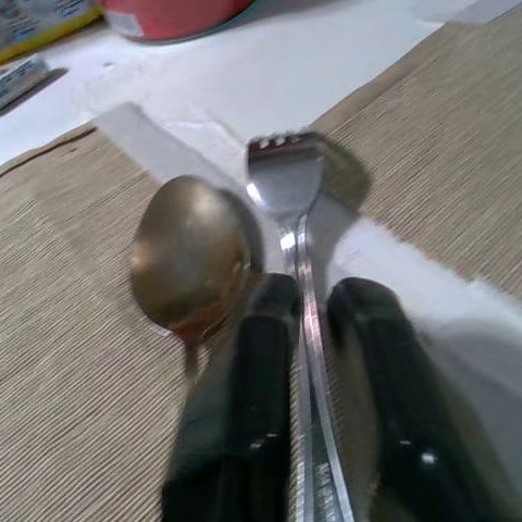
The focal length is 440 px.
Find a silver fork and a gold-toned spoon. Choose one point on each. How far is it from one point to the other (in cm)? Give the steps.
Silver fork: at (289, 208), depth: about 14.7 cm
Gold-toned spoon: at (188, 253), depth: about 15.4 cm
Gap across the image: about 3.8 cm
Depth gap = 15.4 - 14.7 = 0.7 cm
Straight-line distance = sqrt(gap across the image^2 + depth gap^2) = sqrt(3.8^2 + 0.7^2) = 3.9 cm
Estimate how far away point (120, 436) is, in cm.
12.7
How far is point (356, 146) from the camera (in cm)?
17.5
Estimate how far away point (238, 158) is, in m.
0.187
